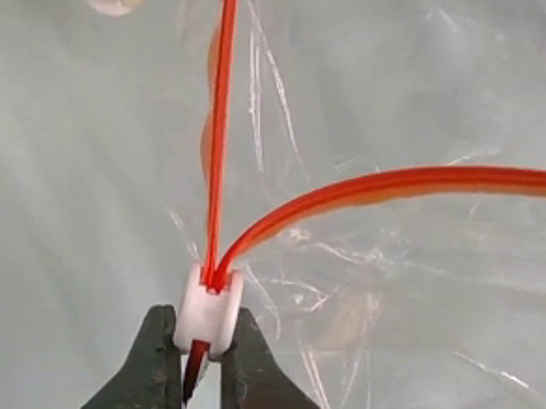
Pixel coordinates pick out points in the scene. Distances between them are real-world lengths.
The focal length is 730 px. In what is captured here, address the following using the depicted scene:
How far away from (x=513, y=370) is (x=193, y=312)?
0.202 metres

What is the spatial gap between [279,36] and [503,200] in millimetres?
119

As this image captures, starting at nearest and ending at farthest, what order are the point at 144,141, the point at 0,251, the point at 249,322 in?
the point at 249,322
the point at 0,251
the point at 144,141

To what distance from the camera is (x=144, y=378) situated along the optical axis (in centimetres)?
10.3

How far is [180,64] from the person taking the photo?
277 millimetres

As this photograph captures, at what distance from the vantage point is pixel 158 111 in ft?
0.883

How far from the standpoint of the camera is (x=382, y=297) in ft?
0.920

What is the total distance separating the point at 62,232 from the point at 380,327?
122 millimetres

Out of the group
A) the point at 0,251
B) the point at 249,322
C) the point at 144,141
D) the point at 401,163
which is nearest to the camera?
the point at 249,322

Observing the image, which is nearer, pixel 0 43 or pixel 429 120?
pixel 0 43

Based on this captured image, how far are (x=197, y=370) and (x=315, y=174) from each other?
18.2cm

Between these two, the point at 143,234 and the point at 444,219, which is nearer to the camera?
the point at 143,234

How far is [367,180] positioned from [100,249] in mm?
109

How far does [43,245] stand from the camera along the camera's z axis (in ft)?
0.798

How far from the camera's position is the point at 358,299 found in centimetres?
27.6

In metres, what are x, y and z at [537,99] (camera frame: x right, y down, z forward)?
(0.118, -0.047, 0.340)

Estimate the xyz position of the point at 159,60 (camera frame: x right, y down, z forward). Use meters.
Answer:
(-0.043, -0.054, 0.275)

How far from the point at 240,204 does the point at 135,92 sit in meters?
0.056

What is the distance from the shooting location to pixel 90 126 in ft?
0.850

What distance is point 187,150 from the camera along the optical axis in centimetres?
26.9

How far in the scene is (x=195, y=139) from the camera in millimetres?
271

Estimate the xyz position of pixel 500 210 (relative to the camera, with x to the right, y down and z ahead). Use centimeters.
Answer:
(9.6, 0.2, 32.2)

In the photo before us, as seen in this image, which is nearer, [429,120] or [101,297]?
[101,297]
